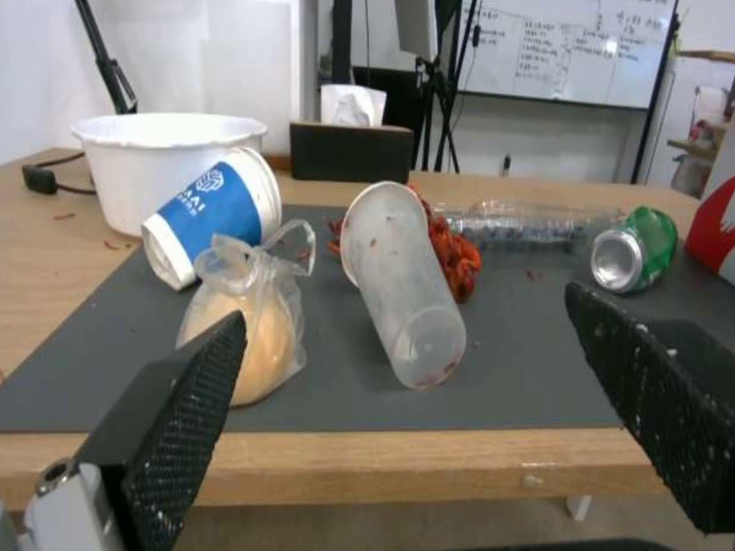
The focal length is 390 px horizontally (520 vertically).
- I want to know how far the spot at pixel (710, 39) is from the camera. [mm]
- 2561 mm
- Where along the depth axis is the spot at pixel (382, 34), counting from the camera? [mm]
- 2453 mm
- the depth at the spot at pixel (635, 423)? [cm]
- 9.0 cm
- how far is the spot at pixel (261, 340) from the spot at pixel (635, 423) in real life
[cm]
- 21.3 cm
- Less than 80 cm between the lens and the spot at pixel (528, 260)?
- yes
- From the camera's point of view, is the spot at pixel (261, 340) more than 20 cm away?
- yes
